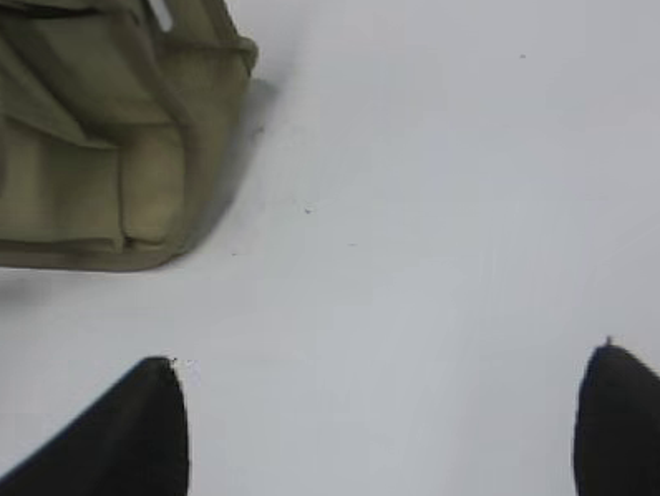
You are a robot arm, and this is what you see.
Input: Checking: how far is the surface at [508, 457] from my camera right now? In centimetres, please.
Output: 34.0 centimetres
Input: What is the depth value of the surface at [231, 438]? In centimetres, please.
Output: 37.0 centimetres
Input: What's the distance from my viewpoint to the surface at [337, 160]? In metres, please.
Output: 0.456 metres
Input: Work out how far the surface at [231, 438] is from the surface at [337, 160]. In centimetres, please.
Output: 16.7 centimetres
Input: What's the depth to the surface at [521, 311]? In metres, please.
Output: 0.379 metres
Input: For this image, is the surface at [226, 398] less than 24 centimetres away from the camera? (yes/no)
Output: no
